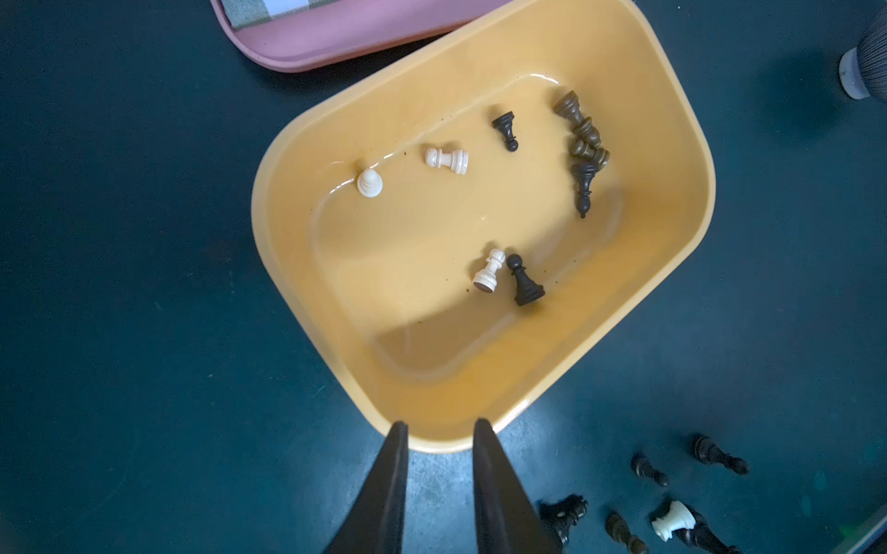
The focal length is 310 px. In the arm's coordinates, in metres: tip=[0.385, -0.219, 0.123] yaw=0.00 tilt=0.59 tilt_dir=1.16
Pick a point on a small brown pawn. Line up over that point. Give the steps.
Small brown pawn: pixel (531, 291)
Going straight down, the gripper lands at: (397, 367)
Gap right in the picture ~ 0.087 m
Gap up in the picture ~ 0.044 m
Picture right, in the arm's axes = (cos(yaw), sin(yaw)) = (cos(0.00), sin(0.00)) = (1.000, 0.000)
Picture up, in the arm's axes = (-sin(yaw), cos(yaw)) = (0.000, 1.000)
Move = gap right * picture right + gap up * picture up = 0.087 * (1.000, 0.000) + 0.044 * (0.000, 1.000) = (0.087, 0.044) m
Goal = tip + move = (0.385, -0.219) + (0.087, 0.044) = (0.472, -0.175) m
Distance to move = sqrt(0.087**2 + 0.044**2) = 0.097 m
Lined up before the move (within 0.02 m)? 0.097 >= 0.02, so no
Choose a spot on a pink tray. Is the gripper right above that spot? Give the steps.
Pink tray: pixel (343, 29)
Going straight down, the gripper lands at: (397, 367)
Gap right in the picture ~ -0.036 m
Gap up in the picture ~ 0.198 m
Picture right, in the arm's axes = (cos(yaw), sin(yaw)) = (cos(0.00), sin(0.00)) = (1.000, 0.000)
Picture up, in the arm's axes = (-sin(yaw), cos(yaw)) = (0.000, 1.000)
Move = gap right * picture right + gap up * picture up = -0.036 * (1.000, 0.000) + 0.198 * (0.000, 1.000) = (-0.036, 0.198) m
Goal = tip + move = (0.385, -0.219) + (-0.036, 0.198) = (0.349, -0.021) m
Distance to move = sqrt((-0.036)**2 + 0.198**2) = 0.201 m
Lined up (within 0.02 m)? 0.201 >= 0.02, so no
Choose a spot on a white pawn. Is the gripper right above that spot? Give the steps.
White pawn: pixel (454, 160)
Going straight down, the gripper lands at: (397, 367)
Gap right in the picture ~ 0.036 m
Gap up in the picture ~ 0.125 m
Picture right, in the arm's axes = (cos(yaw), sin(yaw)) = (cos(0.00), sin(0.00)) = (1.000, 0.000)
Picture up, in the arm's axes = (-sin(yaw), cos(yaw)) = (0.000, 1.000)
Move = gap right * picture right + gap up * picture up = 0.036 * (1.000, 0.000) + 0.125 * (0.000, 1.000) = (0.036, 0.125) m
Goal = tip + move = (0.385, -0.219) + (0.036, 0.125) = (0.421, -0.094) m
Distance to move = sqrt(0.036**2 + 0.125**2) = 0.130 m
Lined up (within 0.02 m)? 0.130 >= 0.02, so no
